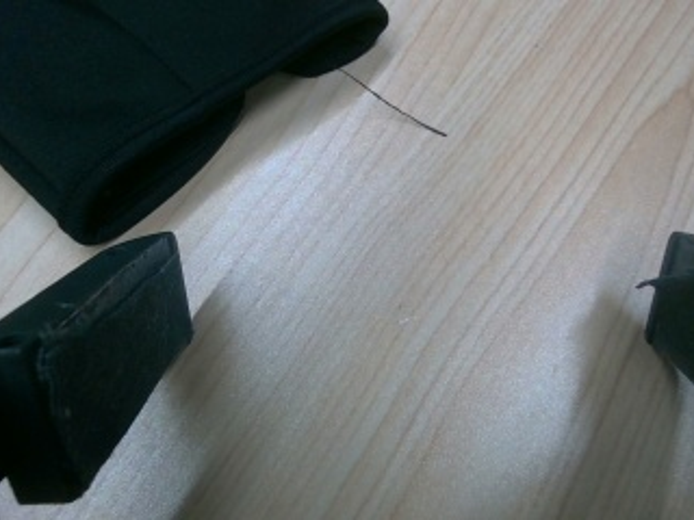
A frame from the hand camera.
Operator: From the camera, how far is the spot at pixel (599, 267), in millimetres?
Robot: 98 mm
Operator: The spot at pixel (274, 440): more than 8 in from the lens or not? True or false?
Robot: false
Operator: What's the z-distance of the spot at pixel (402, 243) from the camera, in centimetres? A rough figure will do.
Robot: 10 cm
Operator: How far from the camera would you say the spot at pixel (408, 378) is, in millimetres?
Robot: 92 mm
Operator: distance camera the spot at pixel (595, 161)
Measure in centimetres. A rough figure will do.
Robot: 11 cm
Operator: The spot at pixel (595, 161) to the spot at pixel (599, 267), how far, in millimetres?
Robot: 28 mm
